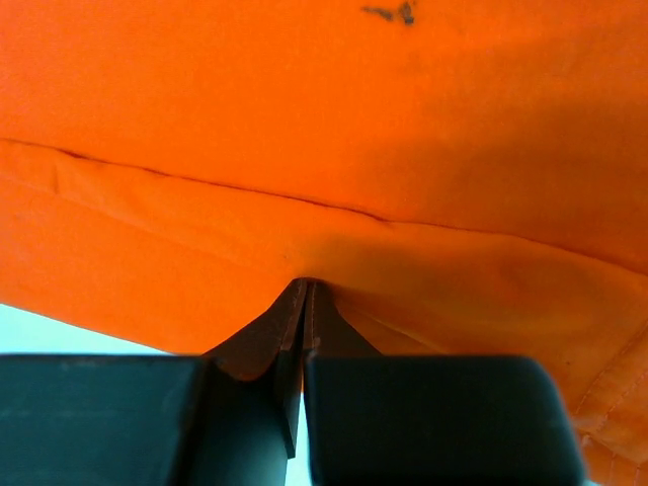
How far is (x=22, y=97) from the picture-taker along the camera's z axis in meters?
0.168

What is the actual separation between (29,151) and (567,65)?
211mm

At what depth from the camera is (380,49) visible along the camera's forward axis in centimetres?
11.8

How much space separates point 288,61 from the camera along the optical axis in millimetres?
127

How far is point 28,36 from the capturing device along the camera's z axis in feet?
0.509

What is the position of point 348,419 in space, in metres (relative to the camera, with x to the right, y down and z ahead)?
(0.002, 0.014, 0.034)

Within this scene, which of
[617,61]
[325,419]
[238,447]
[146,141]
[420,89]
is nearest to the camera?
[325,419]

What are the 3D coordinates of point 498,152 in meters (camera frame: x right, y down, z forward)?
(0.050, -0.028, 0.112)

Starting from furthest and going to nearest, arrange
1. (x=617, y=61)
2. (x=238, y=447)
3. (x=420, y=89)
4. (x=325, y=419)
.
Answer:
(x=420, y=89) > (x=617, y=61) > (x=238, y=447) > (x=325, y=419)

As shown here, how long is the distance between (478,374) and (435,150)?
0.095 m

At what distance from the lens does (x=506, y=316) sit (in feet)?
0.404

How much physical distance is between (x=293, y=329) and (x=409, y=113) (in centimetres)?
7.2

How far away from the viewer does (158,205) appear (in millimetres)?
159

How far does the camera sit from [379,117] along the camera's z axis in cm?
12.3

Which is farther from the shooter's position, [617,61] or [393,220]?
[393,220]

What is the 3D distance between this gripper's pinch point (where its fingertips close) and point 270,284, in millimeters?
16

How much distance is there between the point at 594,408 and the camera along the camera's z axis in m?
0.121

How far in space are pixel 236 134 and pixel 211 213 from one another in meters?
0.031

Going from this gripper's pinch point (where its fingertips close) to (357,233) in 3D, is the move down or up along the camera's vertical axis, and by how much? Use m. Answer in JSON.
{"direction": "up", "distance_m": 0.022}

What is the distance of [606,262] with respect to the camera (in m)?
0.113

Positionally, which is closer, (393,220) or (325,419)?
(325,419)

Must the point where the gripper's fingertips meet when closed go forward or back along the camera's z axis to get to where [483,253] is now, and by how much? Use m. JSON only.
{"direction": "back", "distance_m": 0.027}

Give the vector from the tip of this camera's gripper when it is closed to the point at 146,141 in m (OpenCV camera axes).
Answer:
(-0.065, -0.060, 0.008)

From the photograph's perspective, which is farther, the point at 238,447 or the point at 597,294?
the point at 597,294

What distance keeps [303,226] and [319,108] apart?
0.040 meters

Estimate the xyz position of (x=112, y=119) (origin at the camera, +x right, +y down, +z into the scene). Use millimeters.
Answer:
(-85, -52, 159)

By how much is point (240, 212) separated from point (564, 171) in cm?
10.6
